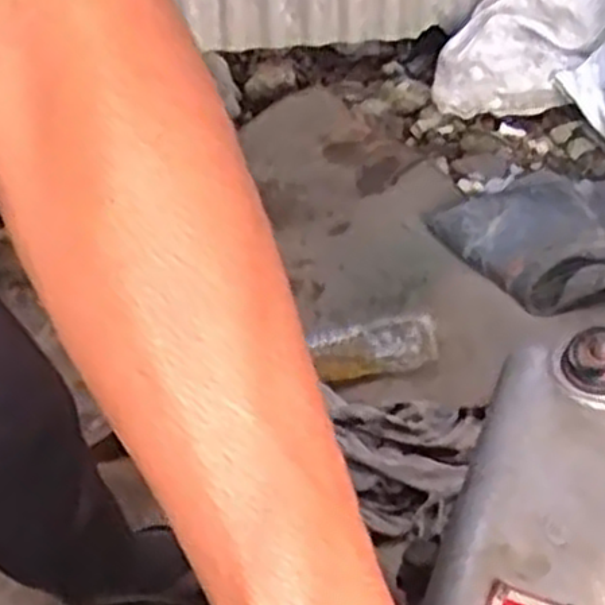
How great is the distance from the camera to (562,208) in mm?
1529

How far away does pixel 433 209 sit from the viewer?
5.172ft

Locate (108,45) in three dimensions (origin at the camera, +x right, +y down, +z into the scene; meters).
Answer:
(-0.051, -0.068, 0.273)

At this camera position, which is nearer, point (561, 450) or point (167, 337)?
point (167, 337)

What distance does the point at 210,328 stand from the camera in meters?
0.28

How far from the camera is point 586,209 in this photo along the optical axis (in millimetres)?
1516

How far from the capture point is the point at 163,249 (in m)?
0.28

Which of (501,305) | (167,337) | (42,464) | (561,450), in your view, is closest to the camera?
(167,337)

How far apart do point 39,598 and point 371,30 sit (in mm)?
1207

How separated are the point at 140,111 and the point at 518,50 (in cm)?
161.8

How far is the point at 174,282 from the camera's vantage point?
0.28 metres

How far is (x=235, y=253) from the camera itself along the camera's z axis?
28.6 cm

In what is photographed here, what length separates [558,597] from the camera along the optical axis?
0.38m

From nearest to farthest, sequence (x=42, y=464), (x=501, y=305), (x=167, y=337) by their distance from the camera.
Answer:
1. (x=167, y=337)
2. (x=42, y=464)
3. (x=501, y=305)

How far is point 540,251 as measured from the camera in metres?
1.42

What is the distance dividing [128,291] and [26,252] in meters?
0.04

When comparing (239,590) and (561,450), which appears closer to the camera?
(239,590)

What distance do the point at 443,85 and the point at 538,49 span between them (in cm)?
18.2

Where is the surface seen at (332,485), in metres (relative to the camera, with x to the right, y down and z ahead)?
(0.009, 0.056, 0.298)

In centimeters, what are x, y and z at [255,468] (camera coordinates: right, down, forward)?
(-1.3, 4.9, 28.6)

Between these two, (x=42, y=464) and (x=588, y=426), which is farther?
(x=42, y=464)

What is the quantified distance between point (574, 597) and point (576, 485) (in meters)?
0.05

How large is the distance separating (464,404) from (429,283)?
232 mm
